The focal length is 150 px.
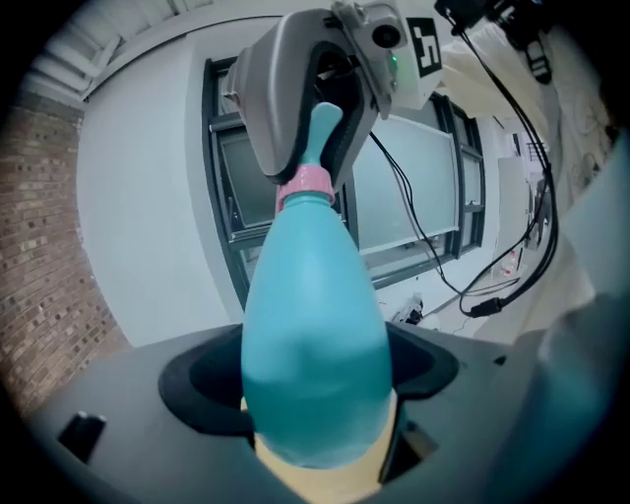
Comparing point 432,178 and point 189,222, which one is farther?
point 432,178

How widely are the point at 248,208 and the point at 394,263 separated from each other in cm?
172.1

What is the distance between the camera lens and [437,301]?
1290 millimetres

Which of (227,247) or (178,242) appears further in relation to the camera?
(227,247)

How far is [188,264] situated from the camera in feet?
2.153

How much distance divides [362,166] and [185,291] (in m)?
1.518

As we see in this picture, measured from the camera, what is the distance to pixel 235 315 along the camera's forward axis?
0.901 metres

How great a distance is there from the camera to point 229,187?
3.266ft

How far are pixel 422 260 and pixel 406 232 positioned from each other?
2.055 ft

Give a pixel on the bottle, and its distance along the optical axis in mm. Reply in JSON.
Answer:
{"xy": [315, 336], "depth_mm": 59}

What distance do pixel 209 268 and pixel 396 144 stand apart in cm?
174.3

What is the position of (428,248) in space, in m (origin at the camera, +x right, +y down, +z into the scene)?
(1.520, -0.045, 1.691)

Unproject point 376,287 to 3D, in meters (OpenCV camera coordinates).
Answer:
(0.613, 0.354, 1.377)

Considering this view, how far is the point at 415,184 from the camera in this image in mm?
1249

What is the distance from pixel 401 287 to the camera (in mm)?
1331

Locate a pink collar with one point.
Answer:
(306, 188)

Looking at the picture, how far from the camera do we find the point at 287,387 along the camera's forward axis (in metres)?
0.053

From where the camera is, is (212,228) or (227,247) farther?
(227,247)

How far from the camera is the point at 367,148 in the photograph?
41.18 inches
